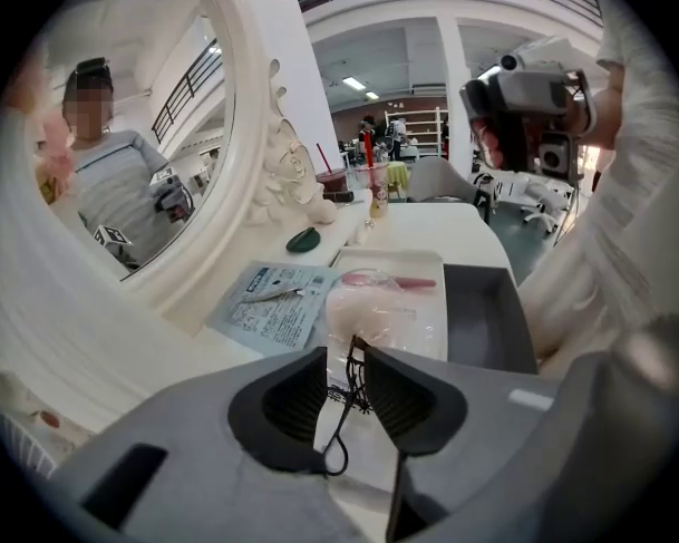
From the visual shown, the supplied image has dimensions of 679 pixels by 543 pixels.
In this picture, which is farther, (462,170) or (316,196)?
(462,170)

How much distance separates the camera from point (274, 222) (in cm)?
28.2

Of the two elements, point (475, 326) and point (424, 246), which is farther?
point (424, 246)

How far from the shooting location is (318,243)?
0.250 m

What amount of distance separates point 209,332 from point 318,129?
565 millimetres

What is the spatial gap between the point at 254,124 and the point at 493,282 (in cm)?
41.6

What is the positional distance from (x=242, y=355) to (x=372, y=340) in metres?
0.124

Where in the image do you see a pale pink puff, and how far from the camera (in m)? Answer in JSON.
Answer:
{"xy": [379, 308], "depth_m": 0.148}

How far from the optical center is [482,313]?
185mm

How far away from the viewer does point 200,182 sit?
18.1 cm

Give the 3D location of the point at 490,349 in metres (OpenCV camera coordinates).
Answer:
(0.181, 0.097, 0.152)

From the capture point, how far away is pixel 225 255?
20.3 centimetres

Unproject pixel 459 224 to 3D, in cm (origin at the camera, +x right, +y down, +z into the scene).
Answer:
(29.7, -11.4, 35.1)

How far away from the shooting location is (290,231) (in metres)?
0.303

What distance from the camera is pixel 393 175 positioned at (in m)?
2.405

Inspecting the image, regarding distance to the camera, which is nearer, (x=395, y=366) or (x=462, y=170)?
(x=395, y=366)

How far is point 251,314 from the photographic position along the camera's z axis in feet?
0.559

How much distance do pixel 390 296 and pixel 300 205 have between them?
0.270 meters
